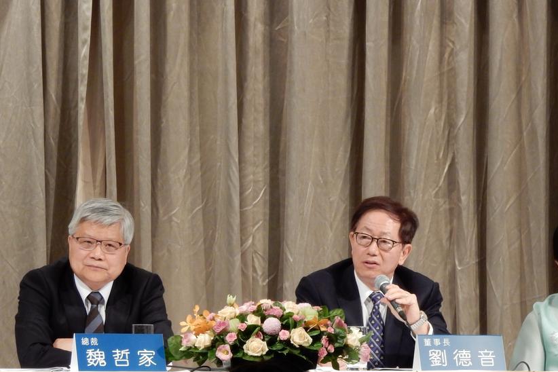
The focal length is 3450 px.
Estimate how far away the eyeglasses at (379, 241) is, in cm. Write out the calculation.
Edge pixels: (352, 233), (400, 244)
Physical span: about 14.6 cm
Apparent span = sqrt((400 - 352)^2 + (244 - 233)^2) = 49 px
Distance = focal length * physical span / apparent span = 3450 * 14.6 / 49 = 1028.0 cm
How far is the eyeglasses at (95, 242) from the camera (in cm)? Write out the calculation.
Edge pixels: (72, 237), (124, 244)
Physical span: about 15.1 cm
Apparent span = sqrt((124 - 72)^2 + (244 - 237)^2) = 52 px
Distance = focal length * physical span / apparent span = 3450 * 15.1 / 52 = 1001.8 cm
